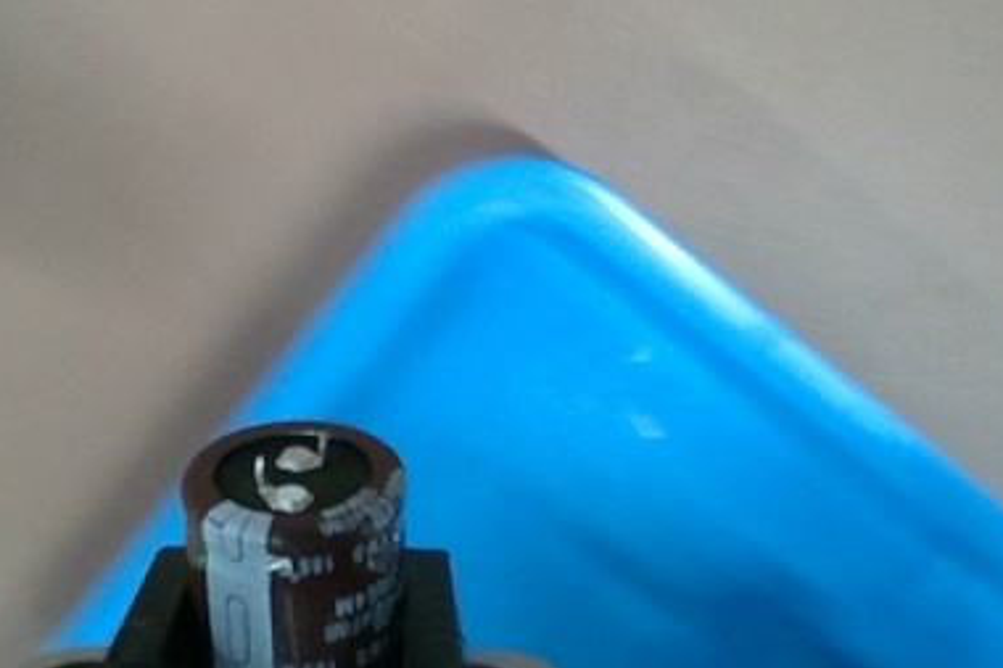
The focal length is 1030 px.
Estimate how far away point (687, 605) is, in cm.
31.8
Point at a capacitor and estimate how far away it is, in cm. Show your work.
Location: (294, 502)
Edge pixels: (209, 634), (399, 634)
Apparent span = 399 - 209 = 190 px
Actual span ≈ 2.5 cm
Depth = focal length · actual span / apparent span = 1030 · 2.5 / 190 = 13.6 cm
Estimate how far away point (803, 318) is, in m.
0.297
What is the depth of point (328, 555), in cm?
12.5
